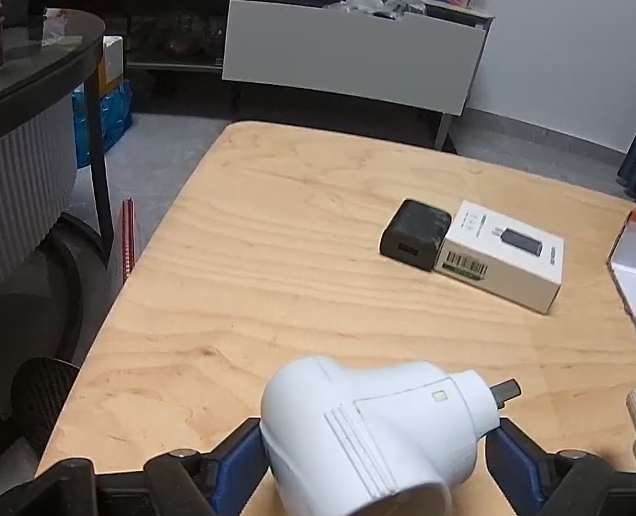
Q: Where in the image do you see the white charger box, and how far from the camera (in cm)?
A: <505, 254>, 27.7 cm
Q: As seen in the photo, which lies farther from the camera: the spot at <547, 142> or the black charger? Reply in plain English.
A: The spot at <547, 142> lies farther out.
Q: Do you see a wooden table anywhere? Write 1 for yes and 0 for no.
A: 1
